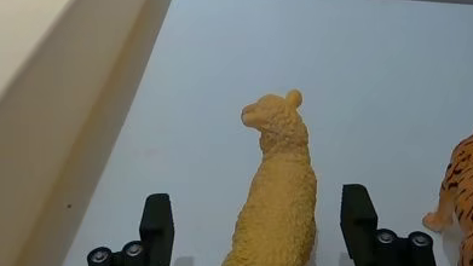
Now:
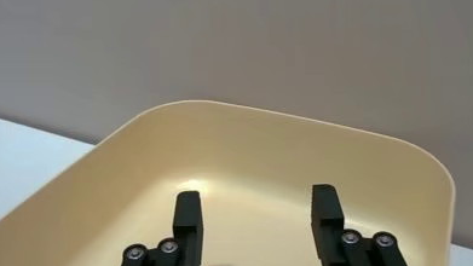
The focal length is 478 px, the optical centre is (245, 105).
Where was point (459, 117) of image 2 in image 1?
out of view
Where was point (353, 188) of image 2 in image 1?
out of view
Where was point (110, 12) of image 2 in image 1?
out of view
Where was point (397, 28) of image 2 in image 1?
out of view
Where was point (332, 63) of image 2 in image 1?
out of view
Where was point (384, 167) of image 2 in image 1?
out of view
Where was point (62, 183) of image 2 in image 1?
out of view
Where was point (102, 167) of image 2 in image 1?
out of view
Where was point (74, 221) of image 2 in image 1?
out of view
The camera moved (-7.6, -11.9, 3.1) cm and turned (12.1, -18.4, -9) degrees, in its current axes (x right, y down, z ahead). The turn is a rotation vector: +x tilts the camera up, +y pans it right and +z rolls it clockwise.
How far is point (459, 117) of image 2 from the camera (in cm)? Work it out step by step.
In image 1: out of view, so can't triangulate
Estimated depth ~ 31.7 cm
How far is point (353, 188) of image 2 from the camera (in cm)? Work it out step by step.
In image 1: out of view, so can't triangulate
Estimated depth ~ 36.8 cm
